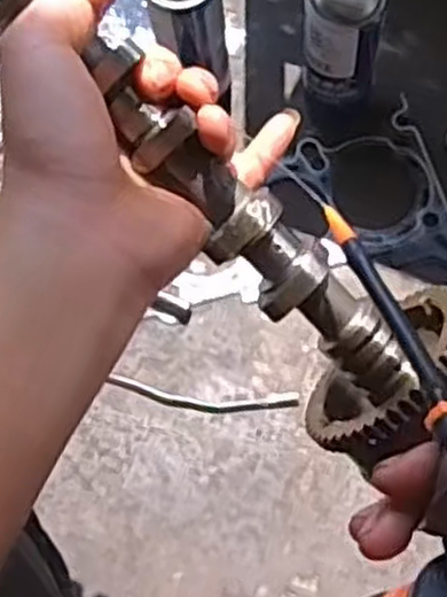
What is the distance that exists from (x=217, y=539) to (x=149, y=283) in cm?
46.3

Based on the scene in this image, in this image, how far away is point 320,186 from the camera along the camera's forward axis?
80.6cm

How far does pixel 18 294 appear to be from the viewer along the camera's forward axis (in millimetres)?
284

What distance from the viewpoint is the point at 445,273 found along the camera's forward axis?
776 millimetres

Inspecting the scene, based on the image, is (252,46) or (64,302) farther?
(252,46)

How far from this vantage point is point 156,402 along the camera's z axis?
0.77m

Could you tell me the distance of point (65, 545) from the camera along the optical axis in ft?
2.41

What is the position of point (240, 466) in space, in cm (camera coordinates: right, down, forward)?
(1.4, 13.8, 73.6)

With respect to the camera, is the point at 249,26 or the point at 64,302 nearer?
the point at 64,302

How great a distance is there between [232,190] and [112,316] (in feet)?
0.28

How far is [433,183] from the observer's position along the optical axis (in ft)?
2.64

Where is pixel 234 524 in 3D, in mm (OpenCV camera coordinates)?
(9, 183, 727)

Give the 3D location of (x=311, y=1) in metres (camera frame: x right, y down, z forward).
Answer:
(0.071, -0.239, 0.694)

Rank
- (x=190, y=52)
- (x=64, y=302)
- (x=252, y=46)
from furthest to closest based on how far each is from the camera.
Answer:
(x=252, y=46), (x=190, y=52), (x=64, y=302)

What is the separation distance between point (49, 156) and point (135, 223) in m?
0.04

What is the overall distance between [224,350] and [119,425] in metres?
0.11

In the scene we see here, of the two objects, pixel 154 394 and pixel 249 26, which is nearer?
pixel 154 394

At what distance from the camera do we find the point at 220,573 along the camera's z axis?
0.72m

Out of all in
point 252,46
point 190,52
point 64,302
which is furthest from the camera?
point 252,46

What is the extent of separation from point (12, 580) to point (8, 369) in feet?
0.38

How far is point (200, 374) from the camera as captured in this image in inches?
30.21

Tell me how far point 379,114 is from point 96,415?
0.38m

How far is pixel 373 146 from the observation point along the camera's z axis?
82.4 cm
